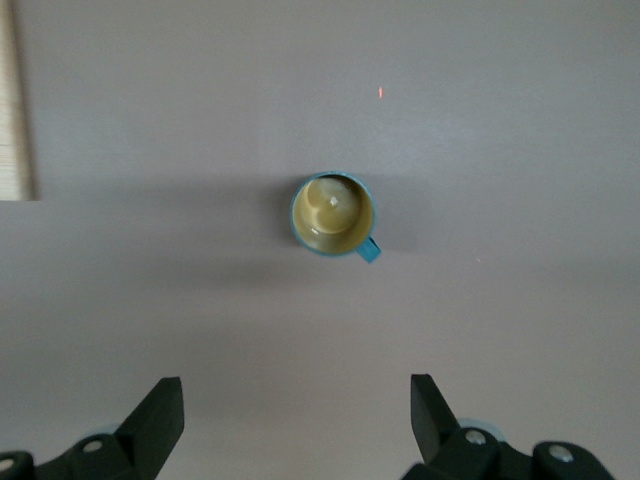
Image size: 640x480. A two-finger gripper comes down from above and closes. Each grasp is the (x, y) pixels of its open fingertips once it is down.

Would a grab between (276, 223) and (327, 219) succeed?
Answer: Yes

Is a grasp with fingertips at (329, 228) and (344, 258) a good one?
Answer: Yes

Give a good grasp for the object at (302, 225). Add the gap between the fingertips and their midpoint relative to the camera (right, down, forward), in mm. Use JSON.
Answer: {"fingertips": [[339, 267], [341, 217]], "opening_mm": 59, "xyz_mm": [21, 2, 454]}

